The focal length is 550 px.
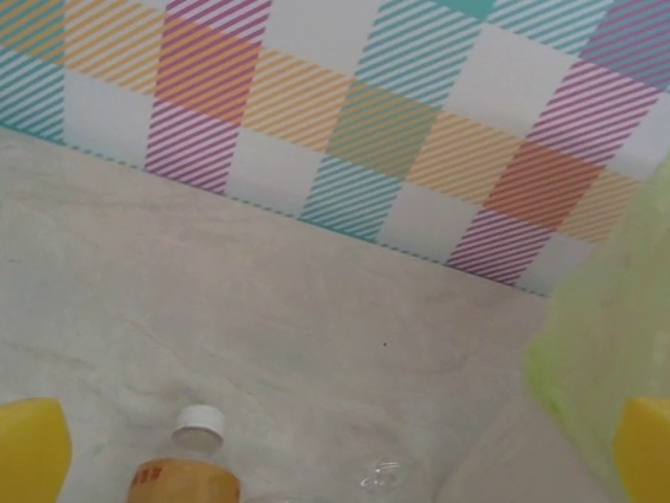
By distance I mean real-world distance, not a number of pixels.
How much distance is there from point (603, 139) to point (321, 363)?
33.5 centimetres

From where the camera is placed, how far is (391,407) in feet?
1.507

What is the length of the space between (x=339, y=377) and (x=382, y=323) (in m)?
0.080

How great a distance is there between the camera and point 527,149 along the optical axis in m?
0.522

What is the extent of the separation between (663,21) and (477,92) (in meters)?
0.157

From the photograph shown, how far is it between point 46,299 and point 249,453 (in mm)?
198

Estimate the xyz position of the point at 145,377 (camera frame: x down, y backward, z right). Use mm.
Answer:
(93, -409, -141)

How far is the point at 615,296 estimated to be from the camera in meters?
0.220

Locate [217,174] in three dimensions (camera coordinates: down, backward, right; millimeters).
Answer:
(-82, -574, -124)

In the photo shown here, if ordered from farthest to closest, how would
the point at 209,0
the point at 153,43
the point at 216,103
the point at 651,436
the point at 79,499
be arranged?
the point at 216,103 > the point at 153,43 > the point at 209,0 > the point at 79,499 > the point at 651,436

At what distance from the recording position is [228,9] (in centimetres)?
45.9

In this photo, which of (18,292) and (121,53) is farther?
(121,53)

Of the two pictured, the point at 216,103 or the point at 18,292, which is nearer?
the point at 18,292

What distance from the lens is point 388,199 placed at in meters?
0.576

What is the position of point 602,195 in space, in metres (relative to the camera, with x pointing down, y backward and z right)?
(-0.057, -0.549, 0.272)

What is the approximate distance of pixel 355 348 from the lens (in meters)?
0.491

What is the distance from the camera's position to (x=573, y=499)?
0.751ft

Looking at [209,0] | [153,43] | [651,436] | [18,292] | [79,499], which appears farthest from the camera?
[153,43]

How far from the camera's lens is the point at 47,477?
0.292ft

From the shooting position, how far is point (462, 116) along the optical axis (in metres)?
0.506

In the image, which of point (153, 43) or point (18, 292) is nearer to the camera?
point (18, 292)

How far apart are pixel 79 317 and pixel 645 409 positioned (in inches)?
16.46

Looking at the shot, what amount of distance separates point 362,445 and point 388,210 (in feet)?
0.828
